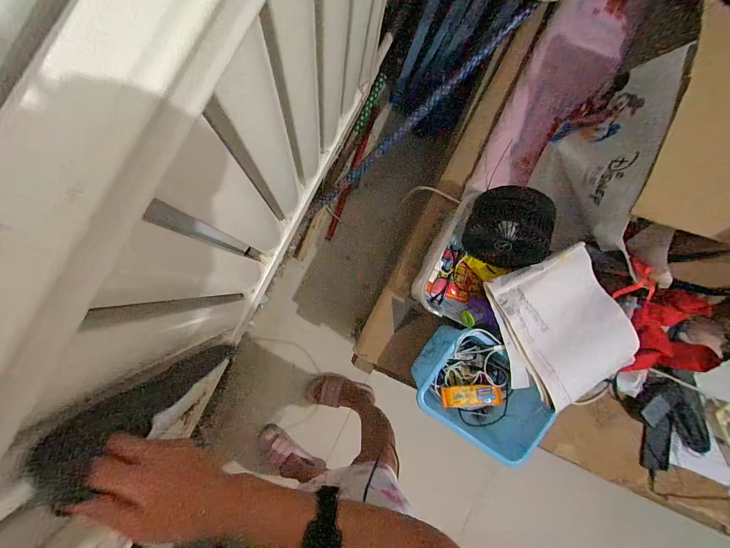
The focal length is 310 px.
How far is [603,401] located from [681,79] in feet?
2.35

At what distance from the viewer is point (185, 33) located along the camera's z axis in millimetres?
185

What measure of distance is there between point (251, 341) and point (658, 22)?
4.698 feet

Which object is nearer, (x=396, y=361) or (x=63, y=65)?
(x=63, y=65)

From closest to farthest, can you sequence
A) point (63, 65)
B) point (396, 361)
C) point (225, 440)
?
point (63, 65), point (396, 361), point (225, 440)

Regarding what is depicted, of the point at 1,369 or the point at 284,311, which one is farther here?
the point at 284,311

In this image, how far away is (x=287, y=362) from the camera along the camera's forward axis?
1.10 meters

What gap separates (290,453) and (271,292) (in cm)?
56.0

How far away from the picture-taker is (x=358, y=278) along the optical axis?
44.00 inches

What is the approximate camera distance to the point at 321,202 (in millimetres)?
1092

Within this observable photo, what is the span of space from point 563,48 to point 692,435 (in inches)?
42.40

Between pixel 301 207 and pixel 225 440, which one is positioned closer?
pixel 301 207

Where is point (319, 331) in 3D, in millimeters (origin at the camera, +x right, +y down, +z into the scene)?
(-166, 209, 1119)

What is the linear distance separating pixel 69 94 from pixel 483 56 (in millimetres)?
925

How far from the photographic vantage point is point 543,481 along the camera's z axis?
1093mm

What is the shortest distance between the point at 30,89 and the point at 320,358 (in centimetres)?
102.7

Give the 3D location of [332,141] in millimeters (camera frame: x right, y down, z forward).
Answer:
(-81, -332, 773)

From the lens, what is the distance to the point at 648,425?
0.81 metres

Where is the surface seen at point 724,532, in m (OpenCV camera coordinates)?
(1.048, 0.752, 0.898)

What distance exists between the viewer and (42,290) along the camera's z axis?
174 millimetres

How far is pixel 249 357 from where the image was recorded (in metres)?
1.07

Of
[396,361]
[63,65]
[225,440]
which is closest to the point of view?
[63,65]

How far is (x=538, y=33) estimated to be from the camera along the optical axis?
77.8 centimetres
